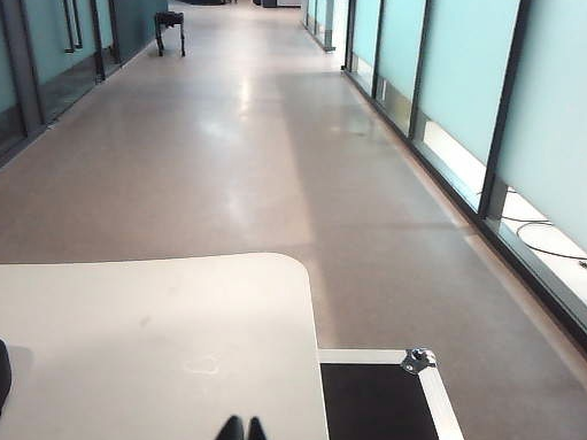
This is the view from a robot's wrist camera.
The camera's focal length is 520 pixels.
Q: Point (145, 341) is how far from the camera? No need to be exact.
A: About 47 cm.
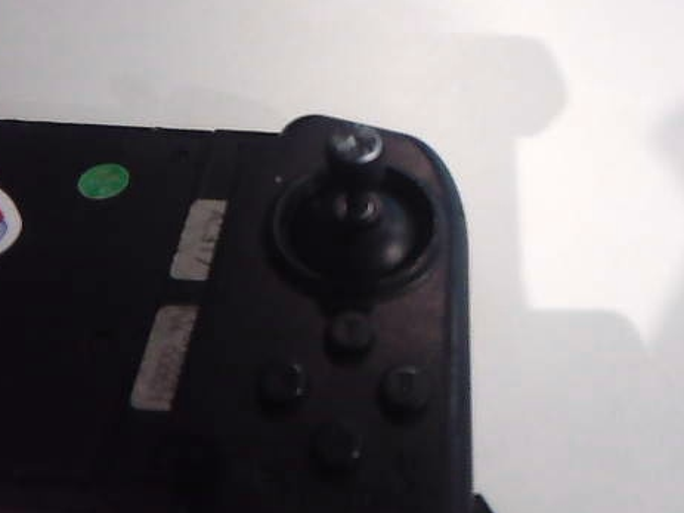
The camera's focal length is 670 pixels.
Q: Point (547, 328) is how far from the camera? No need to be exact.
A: About 16 cm.
